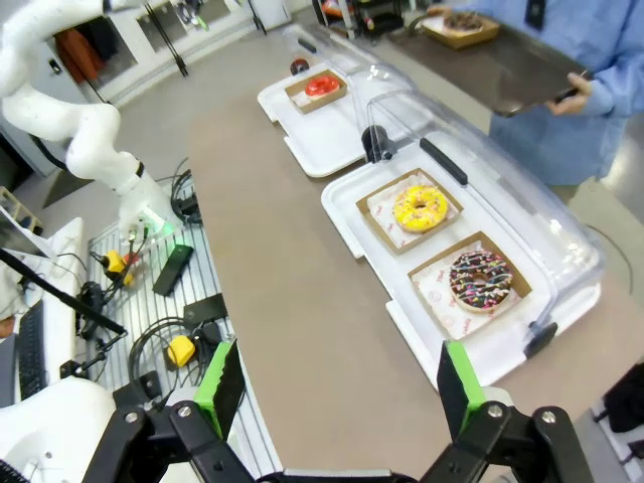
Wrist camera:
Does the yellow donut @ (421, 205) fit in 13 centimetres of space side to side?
Yes

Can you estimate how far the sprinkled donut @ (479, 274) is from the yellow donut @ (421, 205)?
Approx. 16.9 centimetres

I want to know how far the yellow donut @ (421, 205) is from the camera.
Approx. 61.0 centimetres

